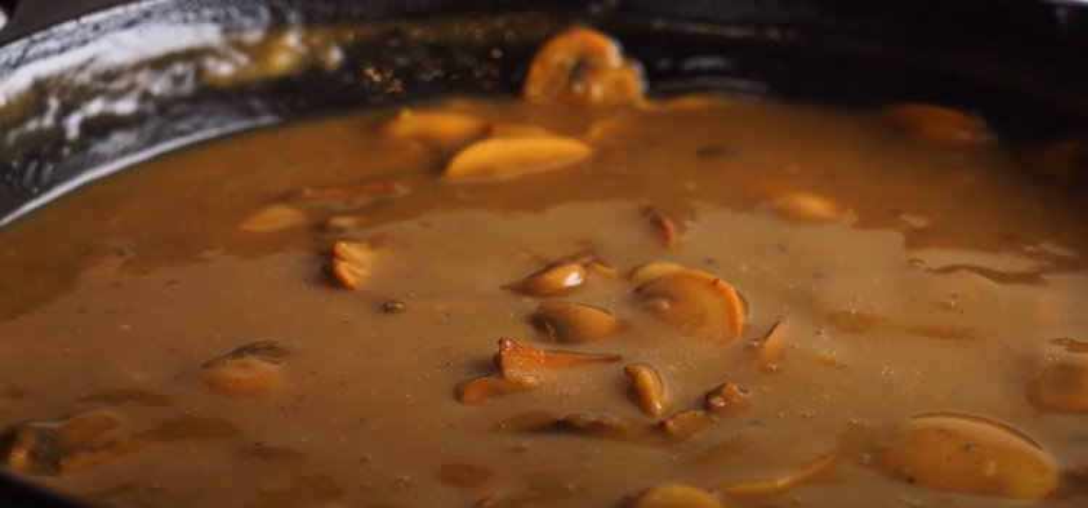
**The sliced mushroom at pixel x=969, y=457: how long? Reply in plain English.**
I'd guess 3.6 cm.

